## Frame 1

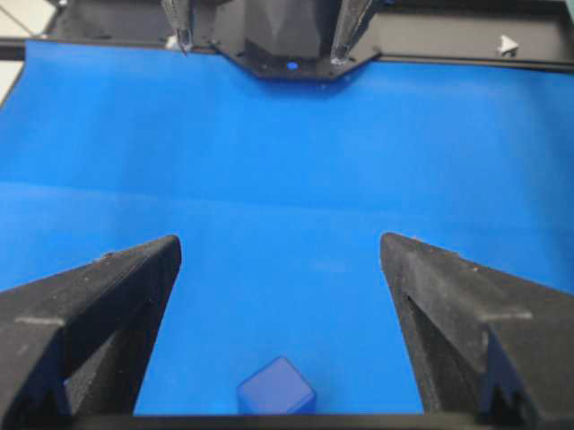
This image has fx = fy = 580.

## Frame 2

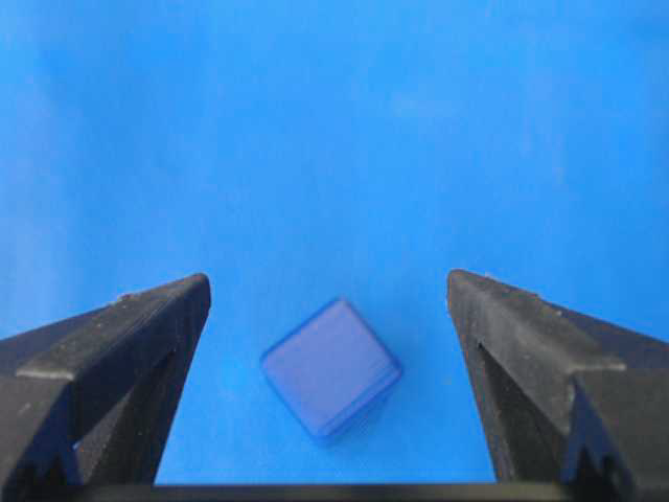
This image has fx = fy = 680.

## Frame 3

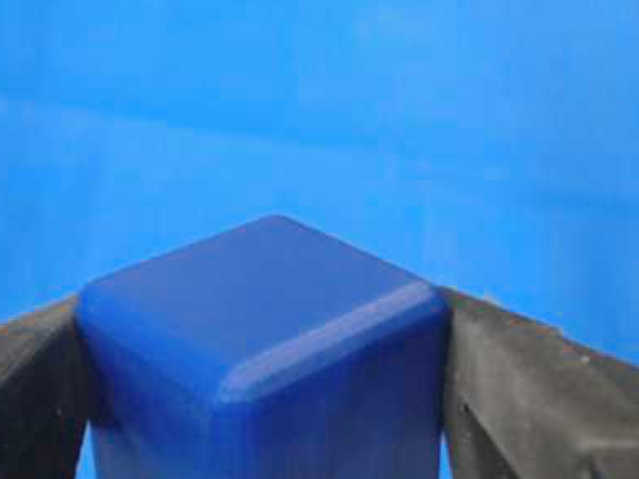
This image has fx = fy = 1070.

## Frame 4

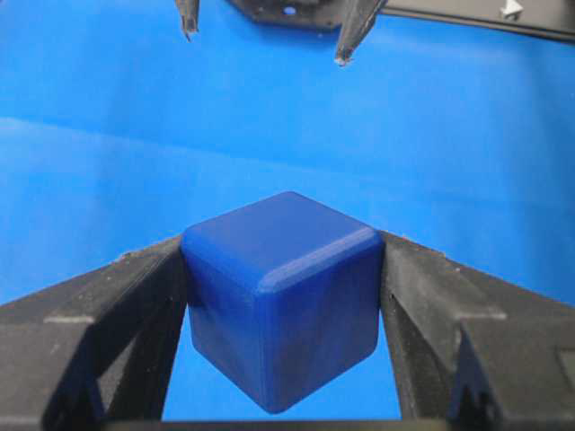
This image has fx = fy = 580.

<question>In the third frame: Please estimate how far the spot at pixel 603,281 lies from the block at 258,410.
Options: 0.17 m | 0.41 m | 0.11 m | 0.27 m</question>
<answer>0.41 m</answer>
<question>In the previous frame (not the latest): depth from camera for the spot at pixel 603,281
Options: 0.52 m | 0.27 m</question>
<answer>0.52 m</answer>
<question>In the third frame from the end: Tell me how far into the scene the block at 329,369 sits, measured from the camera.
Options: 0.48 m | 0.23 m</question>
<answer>0.23 m</answer>
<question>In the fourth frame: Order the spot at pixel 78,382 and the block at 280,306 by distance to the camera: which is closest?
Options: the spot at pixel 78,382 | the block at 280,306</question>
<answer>the spot at pixel 78,382</answer>
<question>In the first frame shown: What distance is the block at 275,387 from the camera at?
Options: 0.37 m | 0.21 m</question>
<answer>0.37 m</answer>
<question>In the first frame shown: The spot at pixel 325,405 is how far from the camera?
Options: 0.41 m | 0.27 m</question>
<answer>0.41 m</answer>
